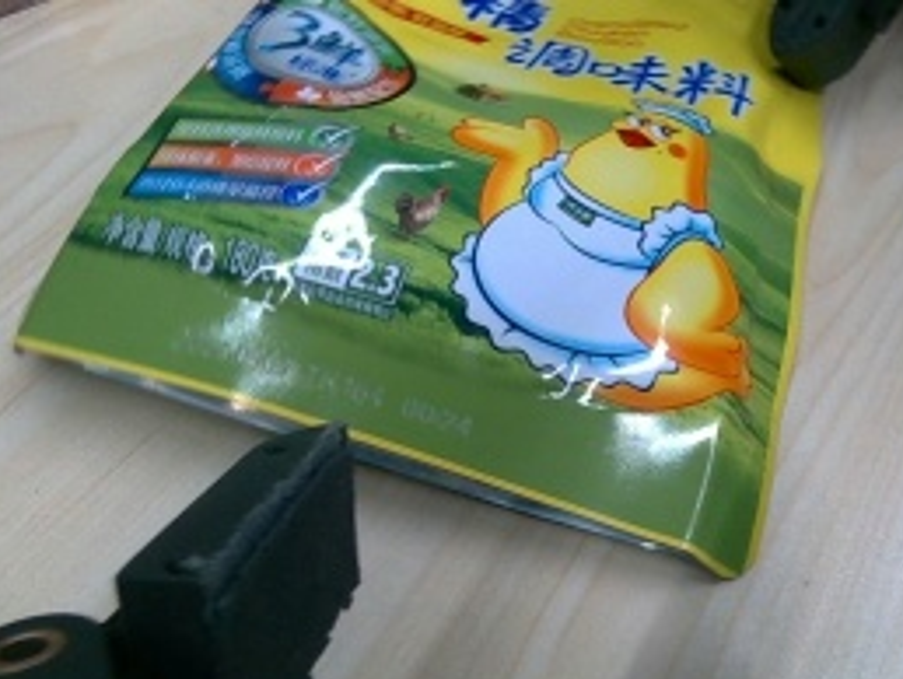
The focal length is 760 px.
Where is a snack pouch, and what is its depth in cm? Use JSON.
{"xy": [439, 236], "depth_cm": 14.3}
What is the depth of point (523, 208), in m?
0.148
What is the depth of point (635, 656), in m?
0.130
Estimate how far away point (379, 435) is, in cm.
13.3
